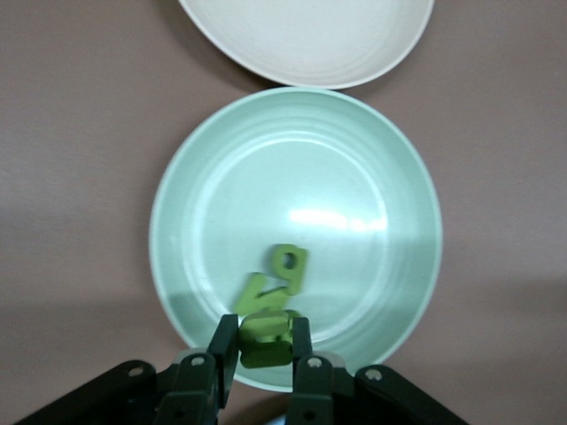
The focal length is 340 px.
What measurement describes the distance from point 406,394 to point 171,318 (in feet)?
0.466

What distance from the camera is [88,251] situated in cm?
21.2

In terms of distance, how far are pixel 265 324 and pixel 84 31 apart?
0.691ft

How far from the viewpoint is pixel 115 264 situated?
0.216m

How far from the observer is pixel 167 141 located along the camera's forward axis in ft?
0.740

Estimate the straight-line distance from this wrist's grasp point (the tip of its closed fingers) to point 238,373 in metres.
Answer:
0.062

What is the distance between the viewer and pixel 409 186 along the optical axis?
253 millimetres

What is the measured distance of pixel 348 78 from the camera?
0.795ft

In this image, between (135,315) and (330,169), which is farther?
(330,169)

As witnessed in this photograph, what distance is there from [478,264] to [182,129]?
26.1cm

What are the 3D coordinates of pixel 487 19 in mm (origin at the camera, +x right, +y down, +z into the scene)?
(175, -172, 297)

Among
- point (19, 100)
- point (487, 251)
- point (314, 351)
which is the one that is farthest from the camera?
point (487, 251)

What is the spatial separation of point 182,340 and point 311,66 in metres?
0.210

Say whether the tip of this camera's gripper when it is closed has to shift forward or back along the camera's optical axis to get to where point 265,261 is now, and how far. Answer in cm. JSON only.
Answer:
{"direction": "forward", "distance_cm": 7.2}

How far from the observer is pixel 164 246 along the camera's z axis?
0.669ft

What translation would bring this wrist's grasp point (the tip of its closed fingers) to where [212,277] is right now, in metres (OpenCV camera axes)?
(-0.038, -0.022, 0.061)

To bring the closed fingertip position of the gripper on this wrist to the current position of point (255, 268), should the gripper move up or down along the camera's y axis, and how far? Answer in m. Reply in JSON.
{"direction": "up", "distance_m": 0.027}

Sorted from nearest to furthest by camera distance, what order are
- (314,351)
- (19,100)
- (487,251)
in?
(314,351)
(19,100)
(487,251)

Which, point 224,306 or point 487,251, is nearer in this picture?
point 224,306

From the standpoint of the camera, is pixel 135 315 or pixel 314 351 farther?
pixel 135 315

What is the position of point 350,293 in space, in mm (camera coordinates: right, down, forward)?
(47, 57, 253)

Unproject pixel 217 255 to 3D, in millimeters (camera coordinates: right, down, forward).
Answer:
(-45, 26, 227)

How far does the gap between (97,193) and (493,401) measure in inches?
13.89

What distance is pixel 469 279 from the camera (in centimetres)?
28.7

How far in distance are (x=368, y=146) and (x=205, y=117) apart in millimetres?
117

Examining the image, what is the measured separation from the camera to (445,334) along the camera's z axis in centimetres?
28.0

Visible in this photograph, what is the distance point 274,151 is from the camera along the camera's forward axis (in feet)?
0.781
